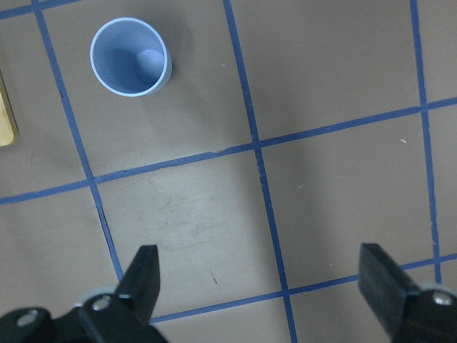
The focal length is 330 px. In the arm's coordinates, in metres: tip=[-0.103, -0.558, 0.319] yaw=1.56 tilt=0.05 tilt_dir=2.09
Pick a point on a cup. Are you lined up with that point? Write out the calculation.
Cup: at (131, 60)
Spot straight below the gripper: (237, 158)
Offset right in the picture: about -0.134 m
Offset up in the picture: about 0.133 m
Picture right, in the arm's axes = (cos(yaw), sin(yaw)) = (cos(1.56), sin(1.56)) = (0.011, 1.000)
Picture up, in the arm's axes = (-sin(yaw), cos(yaw)) = (-1.000, 0.011)
Move = offset right * picture right + offset up * picture up = -0.134 * (0.011, 1.000) + 0.133 * (-1.000, 0.011) = (-0.134, -0.133) m
Goal = tip + move = (-0.103, -0.558) + (-0.134, -0.133) = (-0.237, -0.691) m
Length of the move = sqrt((-0.134)^2 + (-0.133)^2) = 0.189 m
Lined up (within 0.02 m)? 0.189 >= 0.02, so no
